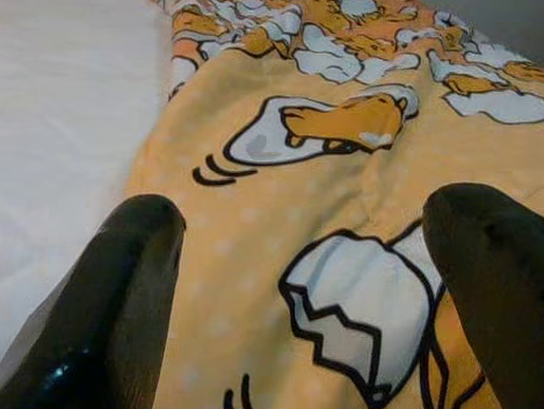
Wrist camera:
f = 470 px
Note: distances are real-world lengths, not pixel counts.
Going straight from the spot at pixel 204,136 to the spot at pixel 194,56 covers 25 cm.
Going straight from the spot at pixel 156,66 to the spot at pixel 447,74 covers 40 cm.
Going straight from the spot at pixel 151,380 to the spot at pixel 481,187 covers 7 cm.
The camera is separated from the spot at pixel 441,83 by 61 cm.
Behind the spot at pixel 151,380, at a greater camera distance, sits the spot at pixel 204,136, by 28 cm.
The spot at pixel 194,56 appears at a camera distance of 57 cm.
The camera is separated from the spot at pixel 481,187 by 10 cm.
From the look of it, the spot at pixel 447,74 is 64 cm from the camera.
